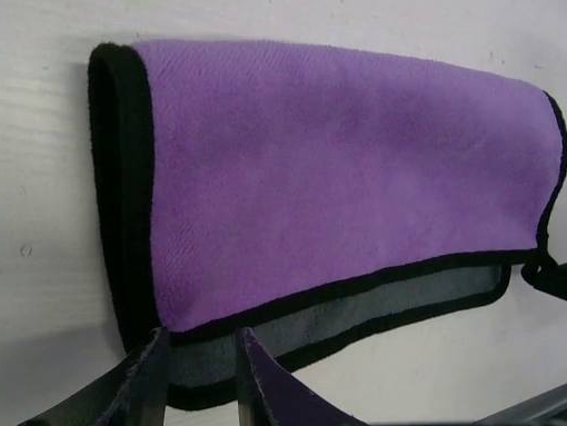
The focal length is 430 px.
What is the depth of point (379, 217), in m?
0.232
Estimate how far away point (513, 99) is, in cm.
24.6
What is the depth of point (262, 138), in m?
0.172
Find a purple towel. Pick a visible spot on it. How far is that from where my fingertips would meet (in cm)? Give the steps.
Where the fingertips would meet: pixel (203, 332), depth ≈ 14.8 cm
Purple towel: pixel (280, 181), depth ≈ 18.9 cm
Ahead = object depth - fingertip depth = 18.9 - 14.8 = 4.1 cm
Right of the fingertips ≈ 3.1 cm
Down from the fingertips ≈ -5.9 cm
Straight-line distance = √(ahead² + right² + down²) = √(4.1² + 3.1² + (-5.9)²) = 7.8 cm
